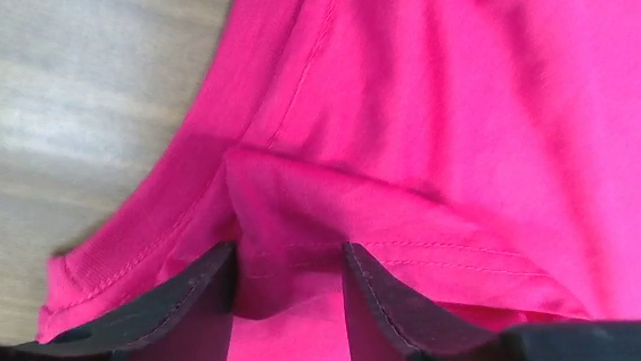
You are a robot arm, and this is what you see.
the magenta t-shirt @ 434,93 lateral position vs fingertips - right by 49mm
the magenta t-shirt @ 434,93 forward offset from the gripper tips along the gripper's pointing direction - 42mm
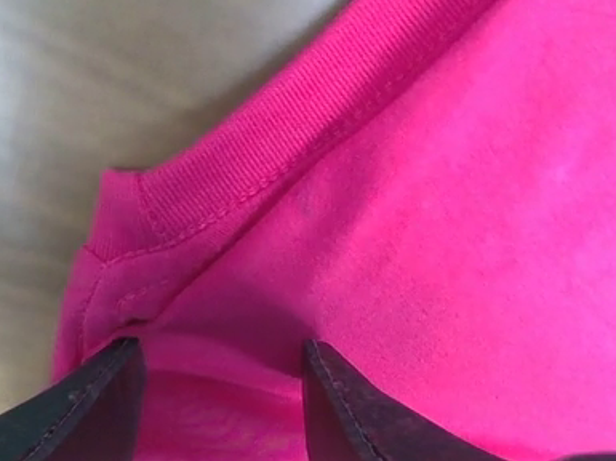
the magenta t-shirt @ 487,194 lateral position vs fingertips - right by 60mm
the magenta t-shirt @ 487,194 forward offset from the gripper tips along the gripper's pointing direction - 22mm
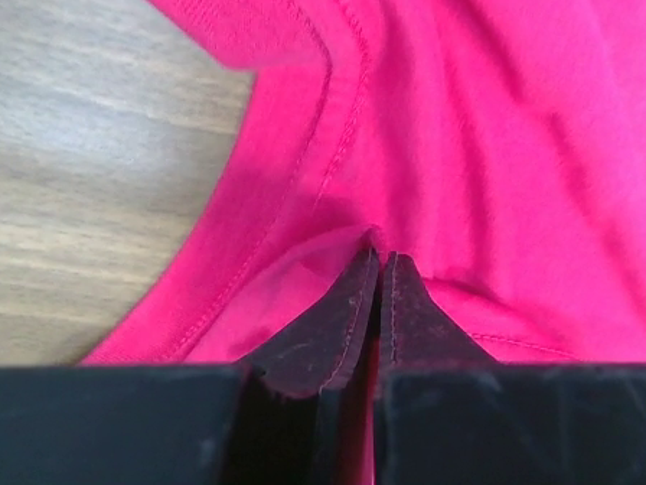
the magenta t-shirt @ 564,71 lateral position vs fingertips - right by 49mm
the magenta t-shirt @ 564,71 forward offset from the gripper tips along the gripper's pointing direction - 42mm
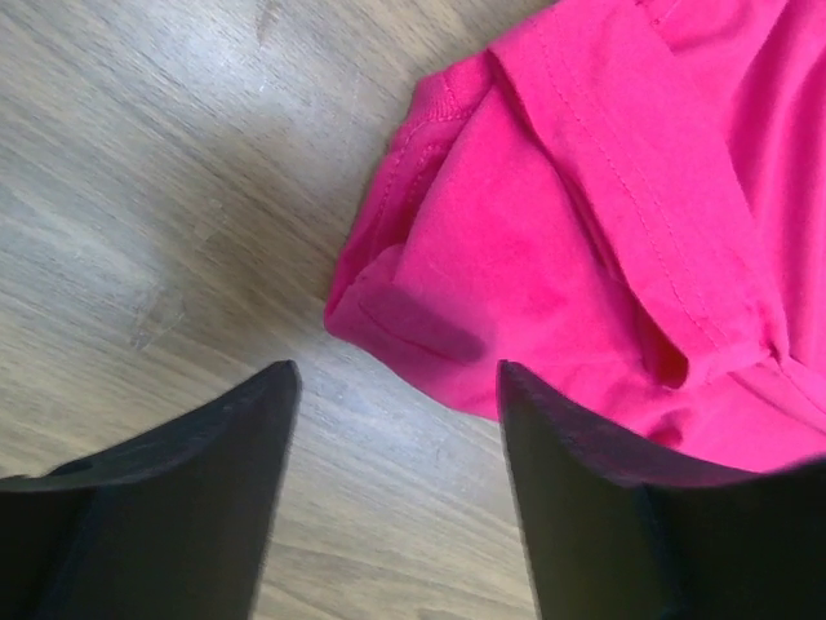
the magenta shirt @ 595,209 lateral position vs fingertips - right by 65mm
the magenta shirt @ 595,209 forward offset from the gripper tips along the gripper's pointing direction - 50mm
